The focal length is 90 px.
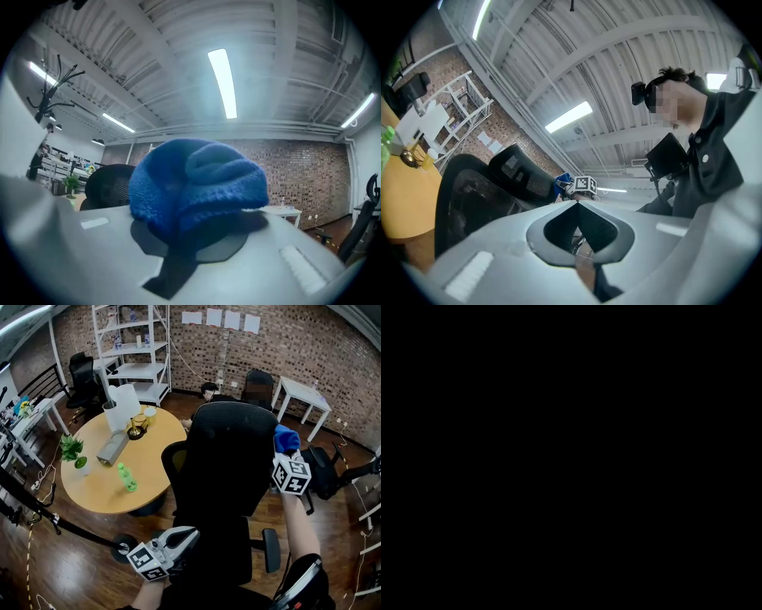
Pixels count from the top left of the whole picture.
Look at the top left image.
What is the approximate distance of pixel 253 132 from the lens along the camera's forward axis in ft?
6.717

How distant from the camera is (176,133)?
3.145 m

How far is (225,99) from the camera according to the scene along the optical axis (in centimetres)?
119.5

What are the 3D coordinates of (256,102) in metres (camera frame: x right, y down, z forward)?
(1.453, -1.096, 1.621)

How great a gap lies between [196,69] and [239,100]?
1118 mm

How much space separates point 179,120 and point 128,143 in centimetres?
303.4

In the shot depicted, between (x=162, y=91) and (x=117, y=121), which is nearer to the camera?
(x=162, y=91)

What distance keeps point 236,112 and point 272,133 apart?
4.546ft

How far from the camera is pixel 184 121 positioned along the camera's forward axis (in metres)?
2.978

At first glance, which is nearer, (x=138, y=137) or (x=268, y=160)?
(x=268, y=160)

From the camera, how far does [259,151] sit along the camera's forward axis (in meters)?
1.898

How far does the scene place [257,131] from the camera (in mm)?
2019

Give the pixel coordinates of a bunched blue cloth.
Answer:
[196, 179]

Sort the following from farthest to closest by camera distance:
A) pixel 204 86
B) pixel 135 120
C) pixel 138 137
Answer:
pixel 138 137 → pixel 135 120 → pixel 204 86

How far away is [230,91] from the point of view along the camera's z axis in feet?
3.401

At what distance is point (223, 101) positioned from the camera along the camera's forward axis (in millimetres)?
1239

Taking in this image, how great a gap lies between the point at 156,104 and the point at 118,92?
3.521ft

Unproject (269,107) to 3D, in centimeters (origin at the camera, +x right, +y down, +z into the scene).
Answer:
(167.2, -92.0, 146.7)
